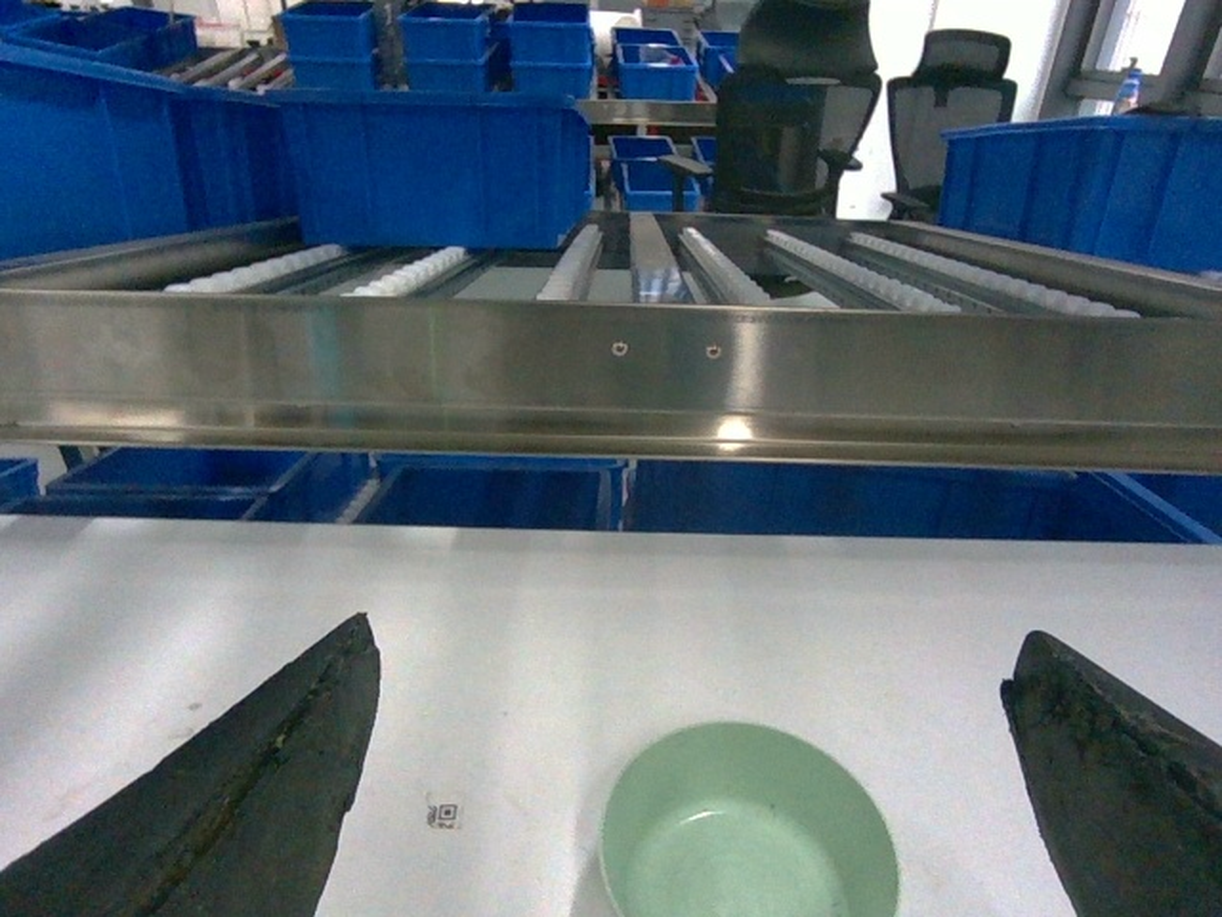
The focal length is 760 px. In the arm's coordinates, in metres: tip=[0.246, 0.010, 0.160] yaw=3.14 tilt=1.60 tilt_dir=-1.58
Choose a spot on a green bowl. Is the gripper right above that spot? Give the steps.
Green bowl: pixel (749, 841)
Spot straight below the gripper: below the picture
Offset right in the picture ≈ 0.050 m
Offset up in the picture ≈ 0.152 m
Picture right, in the arm's axes = (cos(yaw), sin(yaw)) = (cos(3.14), sin(3.14)) = (-1.000, 0.002)
Picture up, in the arm's axes = (-sin(yaw), cos(yaw)) = (-0.002, -1.000)
Move = offset right × picture right + offset up × picture up = 0.050 × (-1.000, 0.002) + 0.152 × (-0.002, -1.000) = (-0.050, -0.152) m
Target = tip + move = (0.246, 0.010) + (-0.050, -0.152) = (0.196, -0.142) m
Distance to move = √((-0.050)² + (-0.152)²) = 0.160 m
Lined up (within 0.02 m)? 0.160 ≥ 0.02, so no
